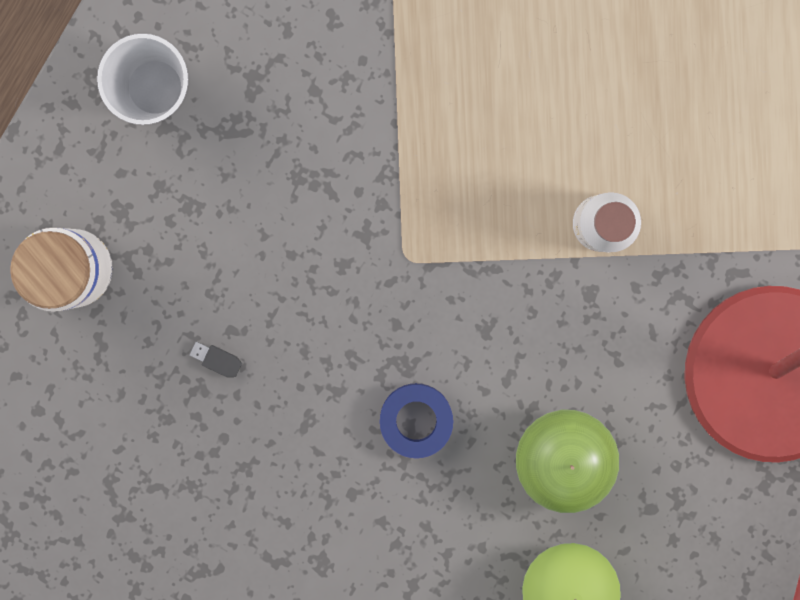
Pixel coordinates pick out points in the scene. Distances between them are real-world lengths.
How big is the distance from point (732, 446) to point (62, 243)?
0.544m

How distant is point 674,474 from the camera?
5.238ft

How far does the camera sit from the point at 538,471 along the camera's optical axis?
1529mm

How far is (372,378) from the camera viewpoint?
1594mm

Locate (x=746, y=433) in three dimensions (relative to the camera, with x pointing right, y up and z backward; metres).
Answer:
(0.273, -0.105, -1.578)

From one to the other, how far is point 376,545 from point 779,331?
0.361 m

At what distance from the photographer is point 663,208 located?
158.8cm

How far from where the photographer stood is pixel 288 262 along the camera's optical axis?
159.1 centimetres

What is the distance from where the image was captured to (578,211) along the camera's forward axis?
61.36 inches

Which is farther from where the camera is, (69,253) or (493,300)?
(493,300)

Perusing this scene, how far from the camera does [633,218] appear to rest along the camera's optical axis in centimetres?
148.4

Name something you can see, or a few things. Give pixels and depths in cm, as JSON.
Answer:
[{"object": "USB stick", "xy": [217, 359], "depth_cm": 158.4}, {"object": "bottle", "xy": [607, 222], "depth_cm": 148.4}]

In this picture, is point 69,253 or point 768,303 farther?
point 768,303

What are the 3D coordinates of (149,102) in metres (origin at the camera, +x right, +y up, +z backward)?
(-0.198, 0.156, -1.584)

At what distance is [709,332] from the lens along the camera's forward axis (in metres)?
1.576

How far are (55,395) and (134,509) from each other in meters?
0.110

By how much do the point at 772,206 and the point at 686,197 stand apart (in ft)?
0.225
